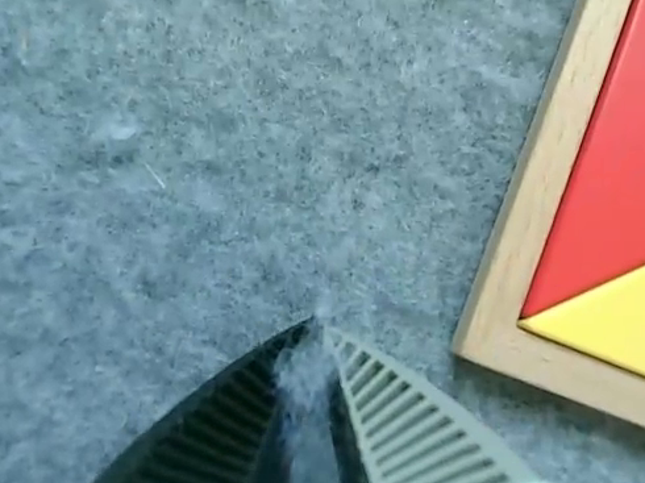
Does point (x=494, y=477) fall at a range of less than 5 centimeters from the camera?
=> no
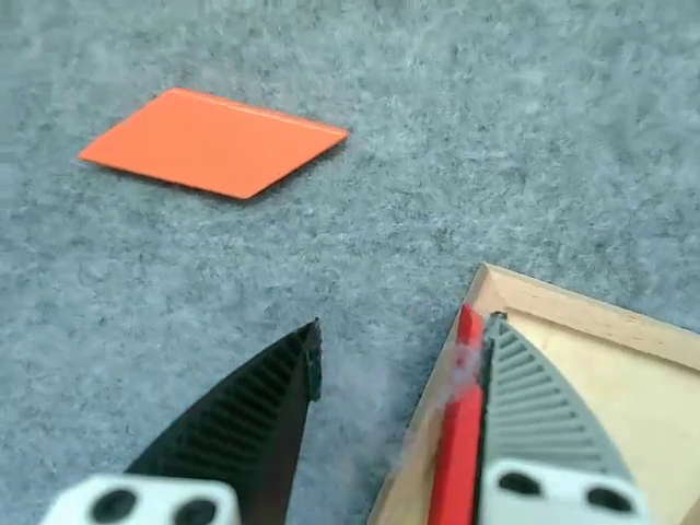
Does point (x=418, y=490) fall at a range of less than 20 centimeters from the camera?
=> yes
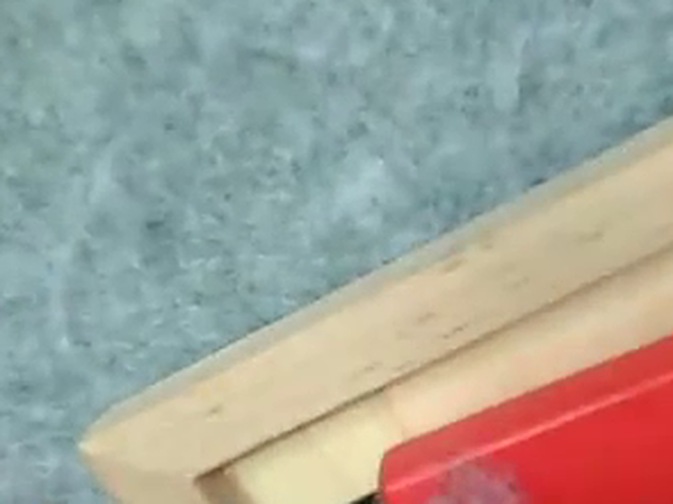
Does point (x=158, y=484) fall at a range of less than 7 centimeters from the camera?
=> no
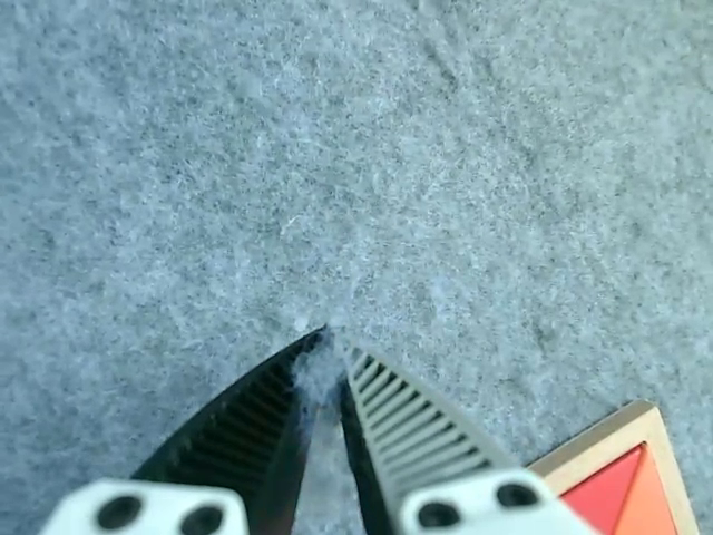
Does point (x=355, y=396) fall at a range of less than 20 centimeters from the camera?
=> yes
